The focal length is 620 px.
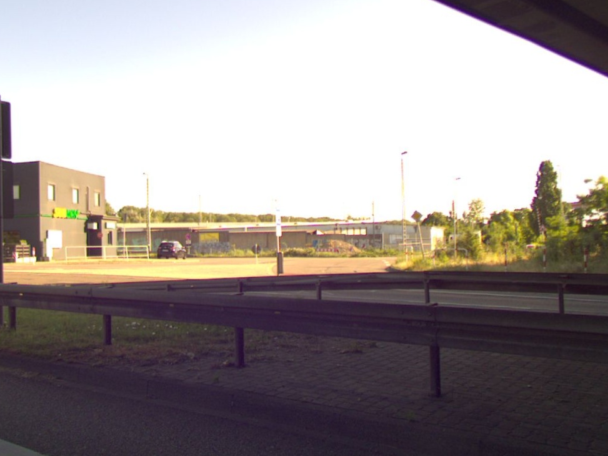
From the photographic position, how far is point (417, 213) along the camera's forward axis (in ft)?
98.5

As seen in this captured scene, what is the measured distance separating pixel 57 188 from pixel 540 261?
34.4m

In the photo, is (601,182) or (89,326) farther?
(601,182)

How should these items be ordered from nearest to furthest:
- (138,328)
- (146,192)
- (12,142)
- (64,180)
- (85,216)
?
(138,328)
(12,142)
(64,180)
(85,216)
(146,192)

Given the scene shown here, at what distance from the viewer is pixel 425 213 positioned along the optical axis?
30165mm

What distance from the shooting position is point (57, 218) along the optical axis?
46285 mm

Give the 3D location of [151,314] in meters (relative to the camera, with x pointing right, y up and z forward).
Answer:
(-1.62, -0.90, 6.46)

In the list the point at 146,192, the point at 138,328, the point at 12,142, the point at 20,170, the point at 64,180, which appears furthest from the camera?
the point at 146,192

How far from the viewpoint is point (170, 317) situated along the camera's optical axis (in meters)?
6.27

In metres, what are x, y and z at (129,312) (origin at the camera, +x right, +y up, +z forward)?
(-1.91, -0.89, 6.60)

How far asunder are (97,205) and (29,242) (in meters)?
10.2

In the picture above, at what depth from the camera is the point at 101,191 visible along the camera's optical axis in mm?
53667

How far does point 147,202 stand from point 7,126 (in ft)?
221

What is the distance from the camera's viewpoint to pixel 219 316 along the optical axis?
19.7 feet

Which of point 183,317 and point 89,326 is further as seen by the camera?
point 89,326

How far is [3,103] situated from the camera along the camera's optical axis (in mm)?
9252

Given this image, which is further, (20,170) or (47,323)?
(20,170)

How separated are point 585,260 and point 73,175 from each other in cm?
3881

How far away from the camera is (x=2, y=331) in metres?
8.18

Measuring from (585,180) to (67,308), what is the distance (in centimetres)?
5305

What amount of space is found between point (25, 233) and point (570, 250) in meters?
35.5

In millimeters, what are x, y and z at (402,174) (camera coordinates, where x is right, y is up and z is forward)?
(9566, 5189, 64574)

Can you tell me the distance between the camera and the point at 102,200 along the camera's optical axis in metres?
53.8
